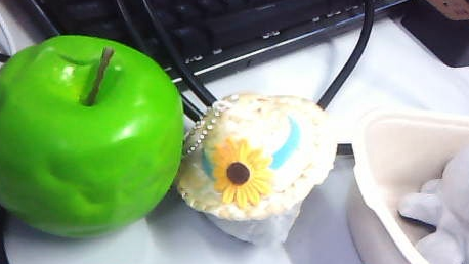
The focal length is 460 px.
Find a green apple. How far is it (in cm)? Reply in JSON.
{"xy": [78, 169], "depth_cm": 15.9}
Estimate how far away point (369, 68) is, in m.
0.369
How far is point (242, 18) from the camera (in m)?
0.302
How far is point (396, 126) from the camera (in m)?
0.254
